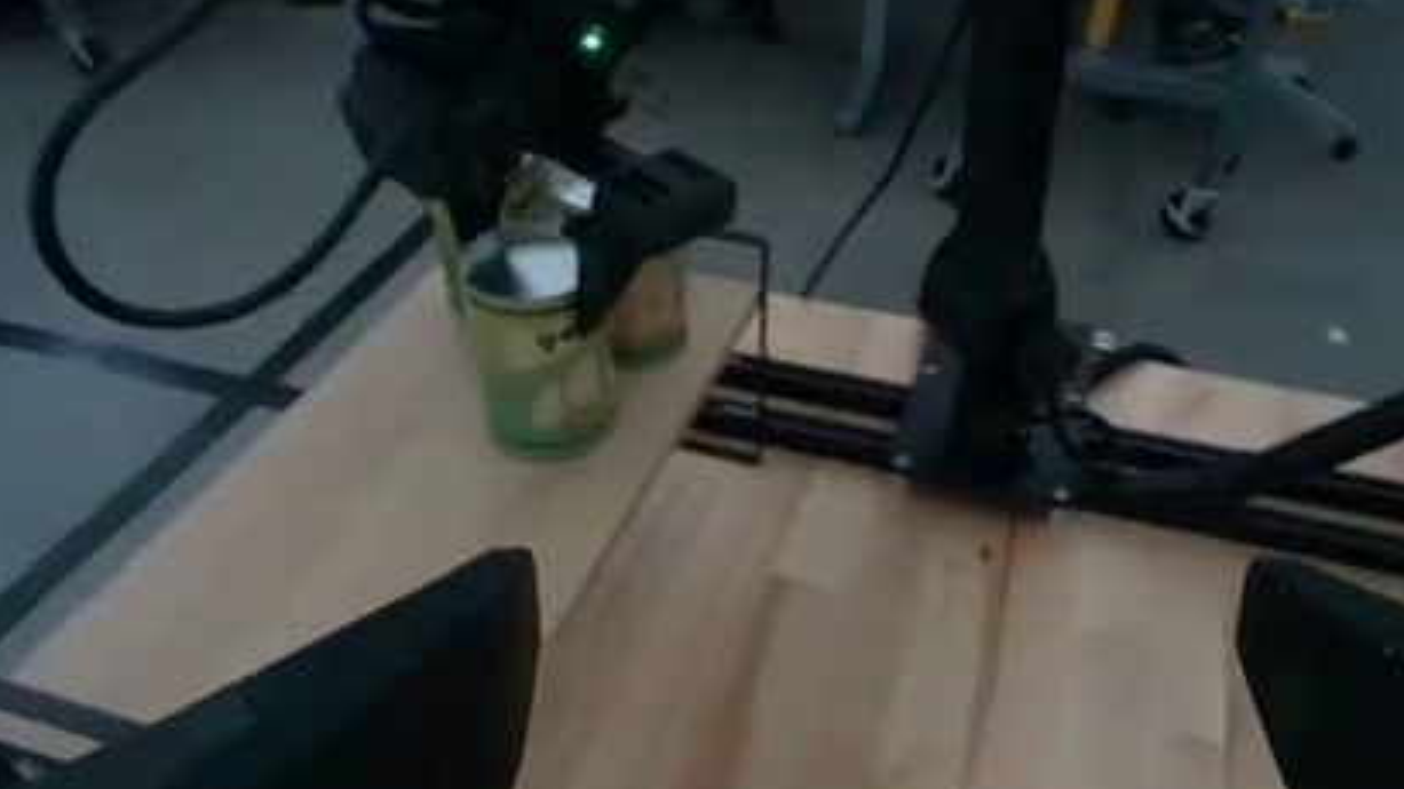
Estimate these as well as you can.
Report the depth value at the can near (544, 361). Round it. about 21 inches
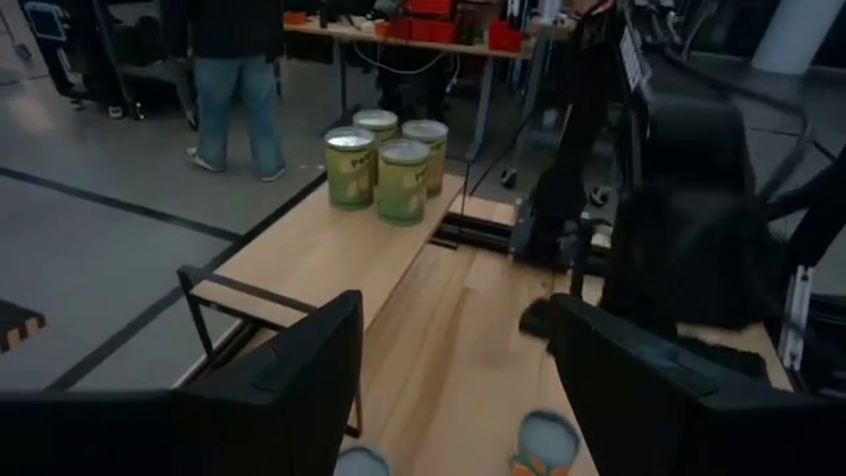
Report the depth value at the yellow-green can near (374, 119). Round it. about 25 inches
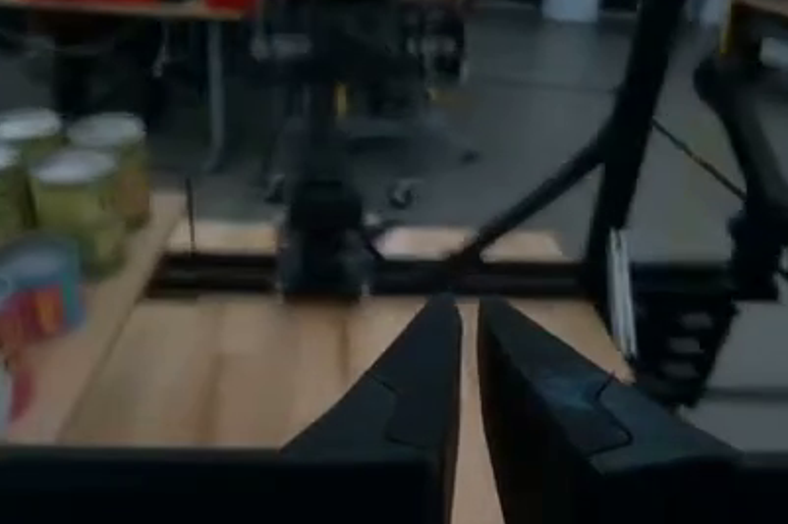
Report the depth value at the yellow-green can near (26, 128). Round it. about 23 inches
